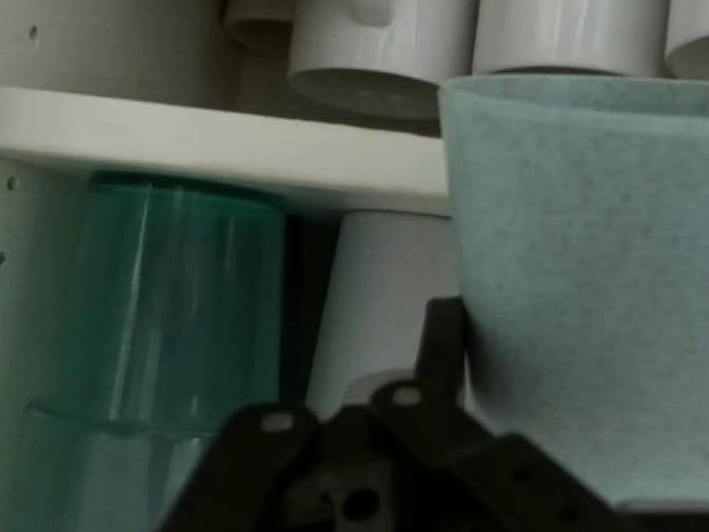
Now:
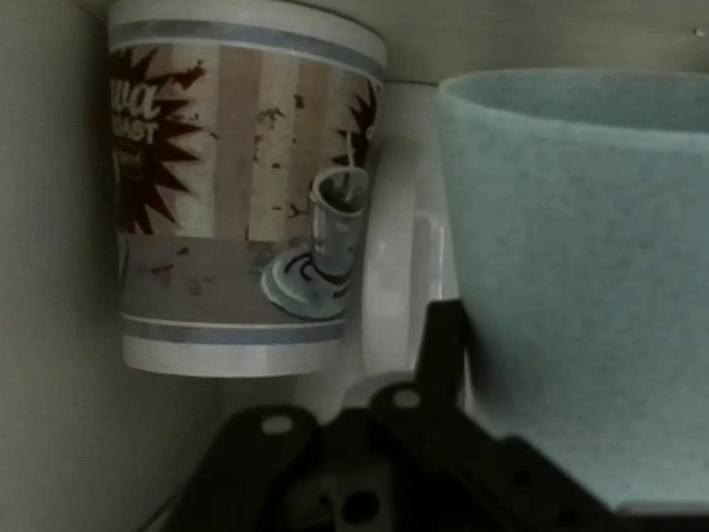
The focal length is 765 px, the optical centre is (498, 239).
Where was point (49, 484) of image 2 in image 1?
[88, 15]
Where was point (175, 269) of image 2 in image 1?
out of view
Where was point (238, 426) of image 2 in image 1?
on the gripper
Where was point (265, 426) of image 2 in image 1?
on the gripper
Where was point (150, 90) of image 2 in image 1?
out of view
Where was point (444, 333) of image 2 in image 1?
on the gripper
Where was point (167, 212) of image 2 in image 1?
out of view
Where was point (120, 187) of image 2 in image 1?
out of view
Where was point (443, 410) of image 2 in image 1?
on the gripper
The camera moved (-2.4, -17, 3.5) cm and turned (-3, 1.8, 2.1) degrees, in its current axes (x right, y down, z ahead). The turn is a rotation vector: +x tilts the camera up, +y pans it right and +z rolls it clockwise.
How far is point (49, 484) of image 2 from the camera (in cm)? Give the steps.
In image 1: (88, 15)
Lens distortion: small
With the camera's turn undone = (88, 15) rotated by (3, -1.8, -2.1) degrees = (40, -17)
Disparity in y = -17 - 484 = -501 px
Pixels from centre = -17 - 239 = -256 px
Depth = (focal length · move down - pixels from centre · move ahead) / disparity = (765 · (-17) - (-256) · 3.5) / (-501) = (-13005 - (-896)) / (-501) = -12109 / (-501) = 24.2 cm
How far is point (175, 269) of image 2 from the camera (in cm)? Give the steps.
In image 1: out of view, so can't triangulate
Estimated depth ≈ 22.8 cm
